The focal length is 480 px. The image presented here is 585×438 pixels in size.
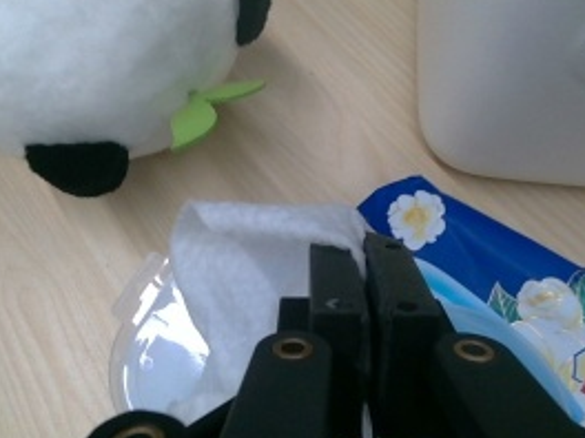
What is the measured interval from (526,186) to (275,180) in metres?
0.128

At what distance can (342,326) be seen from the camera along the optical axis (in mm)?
76

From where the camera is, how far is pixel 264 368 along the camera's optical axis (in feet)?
0.215

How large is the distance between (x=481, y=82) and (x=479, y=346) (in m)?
0.142

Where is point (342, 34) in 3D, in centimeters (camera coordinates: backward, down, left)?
(-29.8, -11.3, -3.1)

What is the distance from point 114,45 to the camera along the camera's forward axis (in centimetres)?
17.2

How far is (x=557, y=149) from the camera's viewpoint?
0.206m

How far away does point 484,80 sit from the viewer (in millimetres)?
182

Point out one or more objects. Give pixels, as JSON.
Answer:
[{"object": "wet wipe", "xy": [247, 259]}]

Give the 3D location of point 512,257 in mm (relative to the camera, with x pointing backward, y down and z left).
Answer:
(-161, 13, -75)

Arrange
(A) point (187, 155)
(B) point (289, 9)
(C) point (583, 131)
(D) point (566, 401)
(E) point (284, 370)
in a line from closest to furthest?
1. (E) point (284, 370)
2. (D) point (566, 401)
3. (C) point (583, 131)
4. (A) point (187, 155)
5. (B) point (289, 9)

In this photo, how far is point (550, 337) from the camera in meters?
0.150

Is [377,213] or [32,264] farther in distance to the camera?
[32,264]

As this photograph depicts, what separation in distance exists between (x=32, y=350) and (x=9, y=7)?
14.1cm

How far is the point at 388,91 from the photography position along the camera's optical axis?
0.275m

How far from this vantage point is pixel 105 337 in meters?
0.216

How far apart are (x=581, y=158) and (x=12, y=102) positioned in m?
0.233

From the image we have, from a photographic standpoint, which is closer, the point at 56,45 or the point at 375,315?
the point at 375,315
